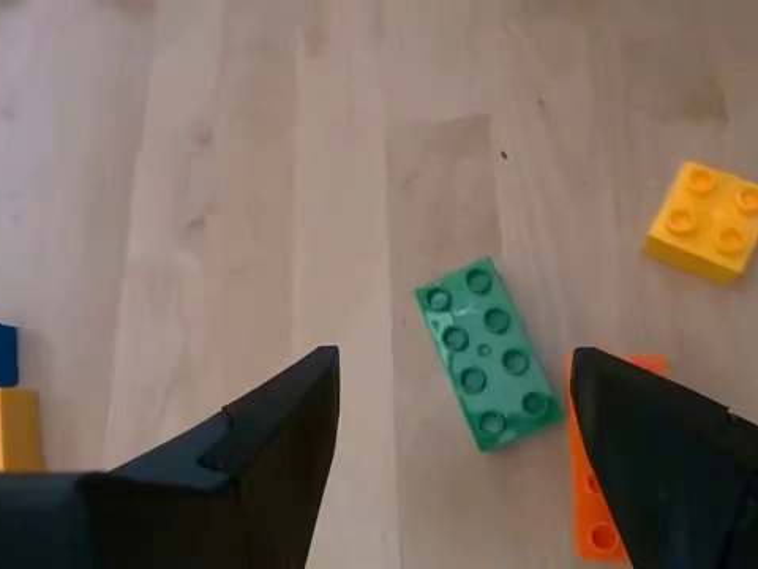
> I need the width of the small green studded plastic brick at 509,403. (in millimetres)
31 mm
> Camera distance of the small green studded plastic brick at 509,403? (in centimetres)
17.6 cm
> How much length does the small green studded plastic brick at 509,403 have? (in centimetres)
6.3 cm
